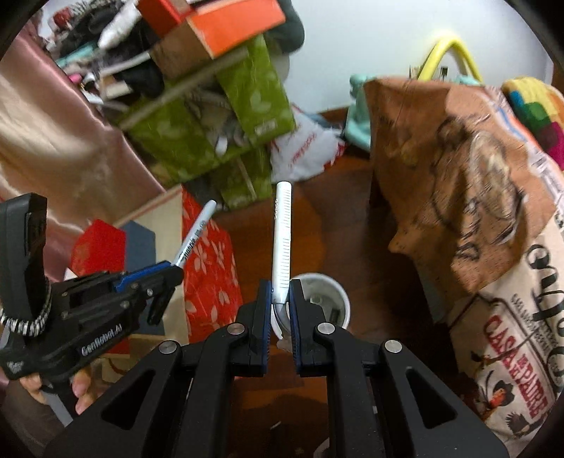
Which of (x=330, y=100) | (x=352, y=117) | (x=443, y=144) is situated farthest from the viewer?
(x=330, y=100)

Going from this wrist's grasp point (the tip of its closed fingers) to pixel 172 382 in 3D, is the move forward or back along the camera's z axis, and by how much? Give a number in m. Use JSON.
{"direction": "back", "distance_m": 0.080}

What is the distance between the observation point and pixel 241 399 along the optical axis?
1.798ft

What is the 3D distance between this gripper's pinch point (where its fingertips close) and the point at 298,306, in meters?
0.040

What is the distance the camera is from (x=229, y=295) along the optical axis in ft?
1.993

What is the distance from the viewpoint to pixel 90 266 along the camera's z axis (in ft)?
0.979

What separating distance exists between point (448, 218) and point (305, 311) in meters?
0.300

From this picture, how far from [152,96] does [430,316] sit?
940mm

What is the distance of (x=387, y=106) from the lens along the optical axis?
34.6 cm

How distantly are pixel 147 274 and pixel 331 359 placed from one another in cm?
15.3

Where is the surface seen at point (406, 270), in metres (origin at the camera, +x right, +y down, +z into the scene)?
(0.426, 0.120, 0.602)

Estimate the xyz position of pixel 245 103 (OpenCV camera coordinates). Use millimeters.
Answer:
(-69, -307, 449)

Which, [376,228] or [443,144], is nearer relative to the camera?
[443,144]

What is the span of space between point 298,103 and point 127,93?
2.669 ft

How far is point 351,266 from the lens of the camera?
66.8 cm

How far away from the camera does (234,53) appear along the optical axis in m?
0.331

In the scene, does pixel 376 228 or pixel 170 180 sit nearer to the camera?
pixel 170 180

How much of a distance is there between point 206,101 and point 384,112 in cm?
40.6

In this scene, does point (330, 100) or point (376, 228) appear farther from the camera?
point (330, 100)

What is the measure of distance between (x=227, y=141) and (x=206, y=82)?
7.56 inches

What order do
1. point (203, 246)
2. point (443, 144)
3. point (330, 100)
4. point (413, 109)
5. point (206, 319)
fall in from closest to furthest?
point (443, 144), point (413, 109), point (206, 319), point (203, 246), point (330, 100)

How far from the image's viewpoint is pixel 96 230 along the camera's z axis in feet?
1.104

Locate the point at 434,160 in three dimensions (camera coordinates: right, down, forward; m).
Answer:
(0.259, -0.119, 0.269)

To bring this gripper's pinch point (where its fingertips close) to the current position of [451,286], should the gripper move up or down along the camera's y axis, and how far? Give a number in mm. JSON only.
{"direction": "down", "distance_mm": 50}

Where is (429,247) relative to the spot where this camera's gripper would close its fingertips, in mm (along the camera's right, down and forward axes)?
(260, -12, 170)

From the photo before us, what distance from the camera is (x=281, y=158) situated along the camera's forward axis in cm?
81.8

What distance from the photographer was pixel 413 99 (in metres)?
0.285
